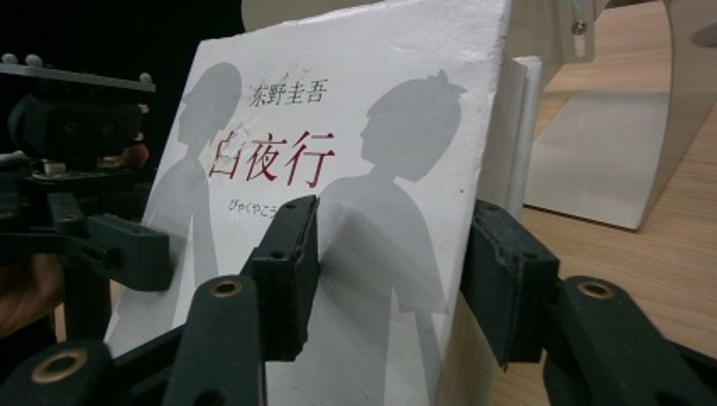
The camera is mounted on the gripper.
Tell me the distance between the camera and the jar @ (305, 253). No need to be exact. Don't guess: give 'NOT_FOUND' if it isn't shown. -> NOT_FOUND
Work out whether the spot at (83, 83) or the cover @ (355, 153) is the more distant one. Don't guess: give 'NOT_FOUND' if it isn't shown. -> The spot at (83, 83)
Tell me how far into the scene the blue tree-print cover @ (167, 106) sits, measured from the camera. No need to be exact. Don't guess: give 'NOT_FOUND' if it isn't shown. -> NOT_FOUND
